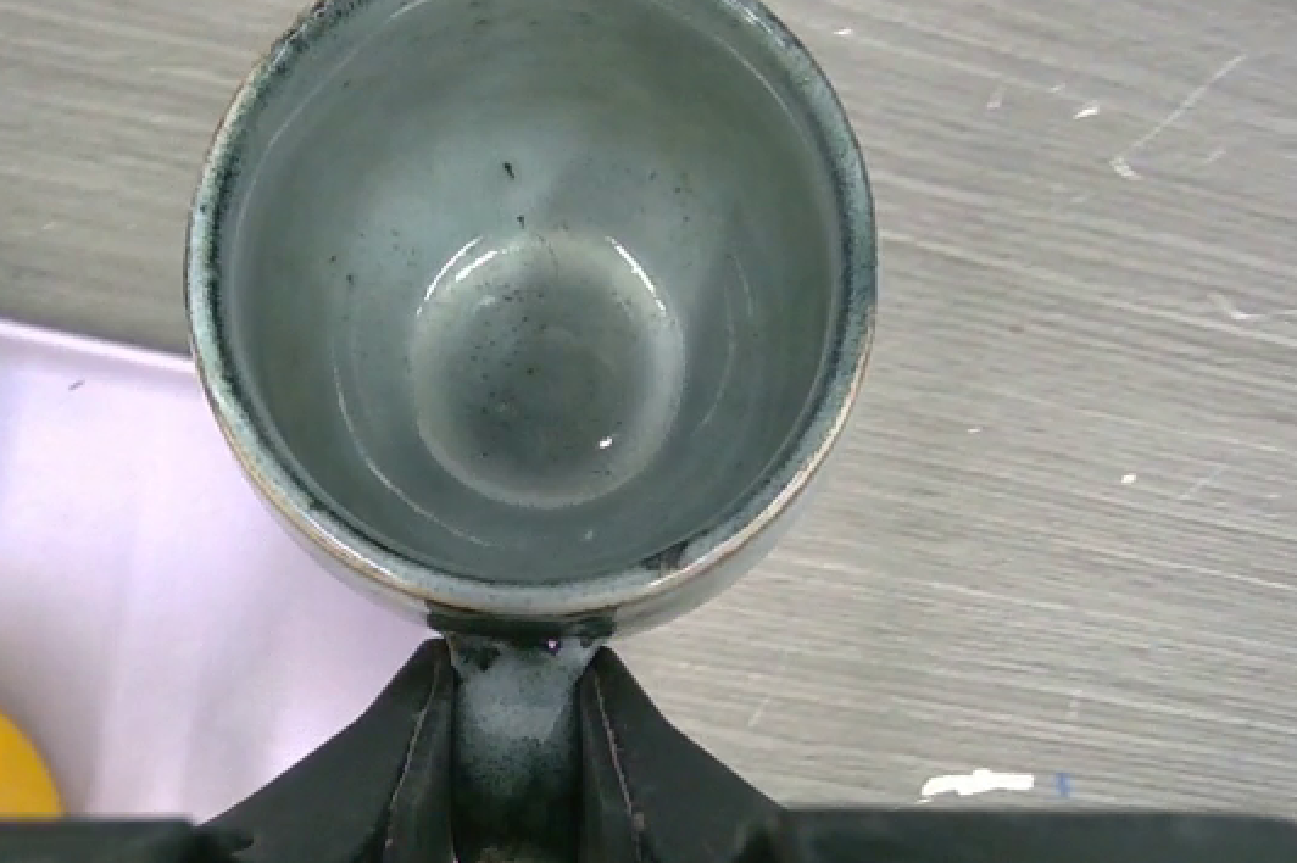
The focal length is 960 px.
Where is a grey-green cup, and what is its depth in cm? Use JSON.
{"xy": [530, 247], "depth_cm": 13.3}
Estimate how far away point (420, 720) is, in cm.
11.0
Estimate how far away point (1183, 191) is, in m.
0.250
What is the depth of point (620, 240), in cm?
13.1
